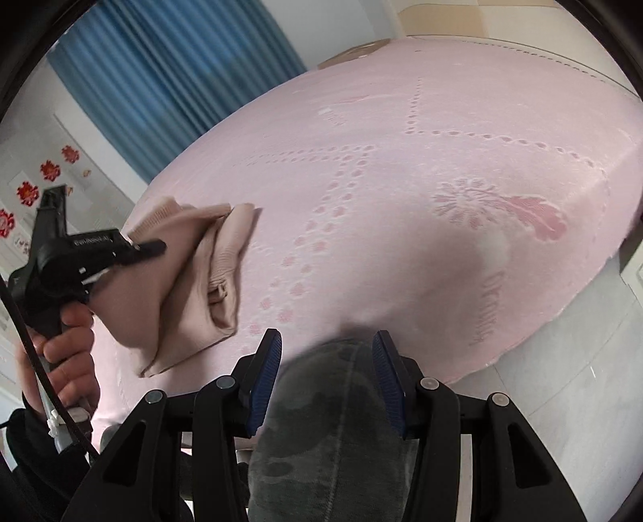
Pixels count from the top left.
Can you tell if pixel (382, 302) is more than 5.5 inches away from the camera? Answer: Yes
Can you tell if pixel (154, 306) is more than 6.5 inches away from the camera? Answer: Yes
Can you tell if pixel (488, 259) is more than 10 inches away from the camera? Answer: No
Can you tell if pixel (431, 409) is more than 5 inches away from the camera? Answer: No
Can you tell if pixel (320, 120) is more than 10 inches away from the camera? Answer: Yes
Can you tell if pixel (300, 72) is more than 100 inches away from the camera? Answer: No
